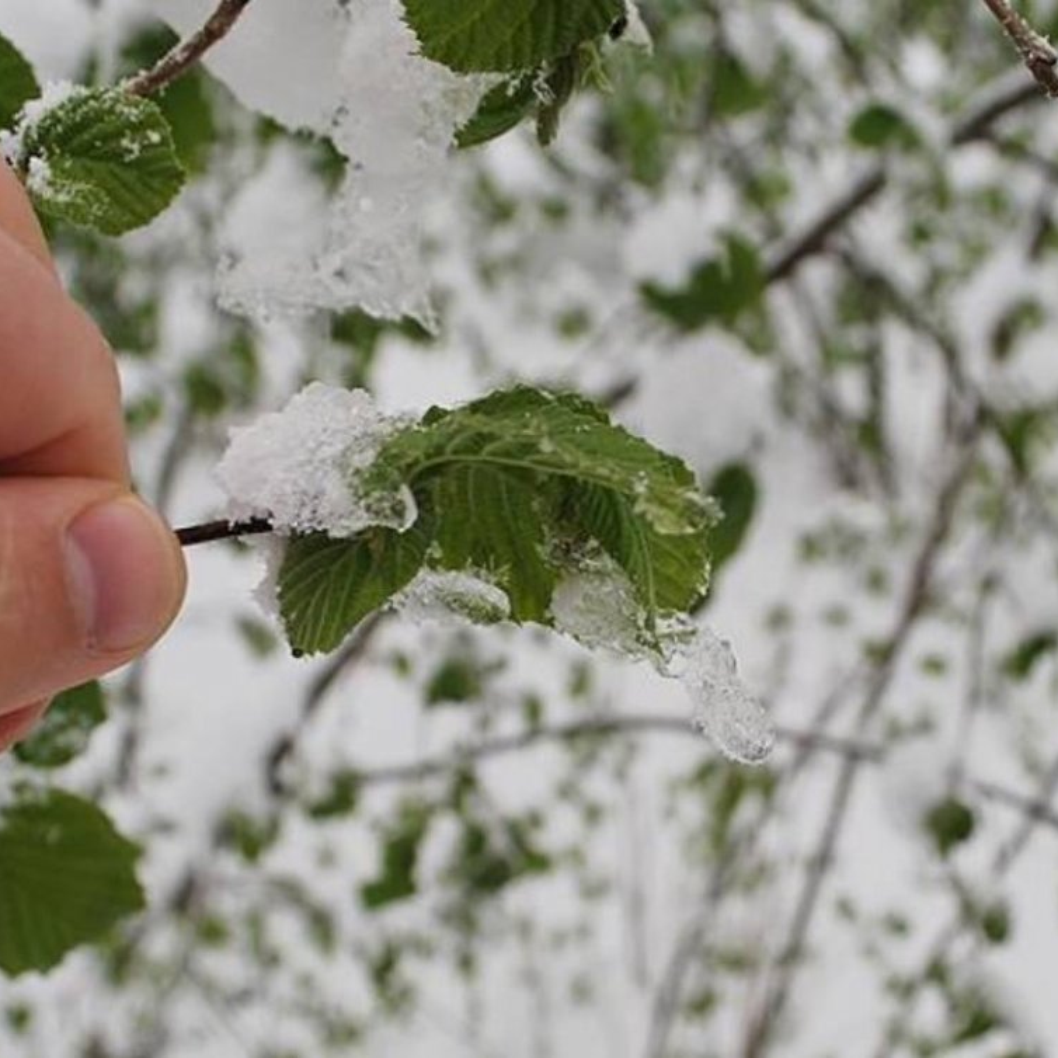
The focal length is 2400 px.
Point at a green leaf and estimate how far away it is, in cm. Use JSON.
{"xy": [549, 455], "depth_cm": 28.4}
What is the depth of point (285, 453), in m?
0.304
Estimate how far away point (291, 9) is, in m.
0.375
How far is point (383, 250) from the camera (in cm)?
38.9
